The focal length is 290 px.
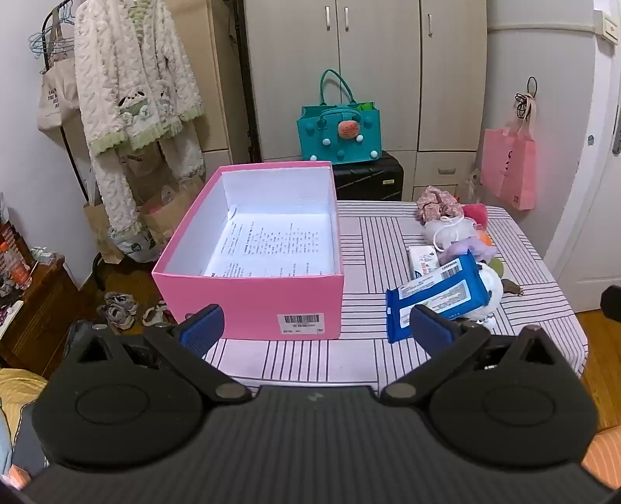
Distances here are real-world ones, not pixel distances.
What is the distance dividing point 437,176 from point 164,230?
4.219 feet

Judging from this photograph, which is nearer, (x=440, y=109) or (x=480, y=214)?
(x=480, y=214)

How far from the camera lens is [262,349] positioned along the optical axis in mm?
325

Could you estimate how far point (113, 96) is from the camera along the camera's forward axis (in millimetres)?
650

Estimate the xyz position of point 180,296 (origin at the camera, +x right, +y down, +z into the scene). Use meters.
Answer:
(-0.145, 0.063, 0.289)

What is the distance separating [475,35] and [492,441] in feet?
4.74

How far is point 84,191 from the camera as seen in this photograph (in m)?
1.14

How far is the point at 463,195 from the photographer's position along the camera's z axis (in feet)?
4.29

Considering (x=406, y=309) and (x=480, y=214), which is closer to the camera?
(x=406, y=309)

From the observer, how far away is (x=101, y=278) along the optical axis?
1.30 meters

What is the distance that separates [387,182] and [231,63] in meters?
0.91

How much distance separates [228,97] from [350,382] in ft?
4.23

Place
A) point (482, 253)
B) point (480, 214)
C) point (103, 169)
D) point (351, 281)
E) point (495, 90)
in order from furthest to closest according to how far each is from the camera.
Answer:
point (495, 90), point (103, 169), point (480, 214), point (351, 281), point (482, 253)

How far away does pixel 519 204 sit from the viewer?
856 mm

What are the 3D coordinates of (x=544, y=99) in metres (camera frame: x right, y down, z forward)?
(0.820, -0.495, 0.689)

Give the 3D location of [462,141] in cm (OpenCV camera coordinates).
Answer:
(71.8, -47.1, 121.0)

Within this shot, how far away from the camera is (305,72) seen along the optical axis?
1.01 m

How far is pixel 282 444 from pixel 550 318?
45.8 cm

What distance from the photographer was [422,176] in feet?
4.33

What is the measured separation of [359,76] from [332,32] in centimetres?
21.8

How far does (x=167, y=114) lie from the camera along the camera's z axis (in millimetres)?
927

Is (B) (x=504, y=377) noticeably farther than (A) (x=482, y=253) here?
No

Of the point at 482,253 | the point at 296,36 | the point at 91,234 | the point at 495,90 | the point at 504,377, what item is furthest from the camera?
the point at 91,234
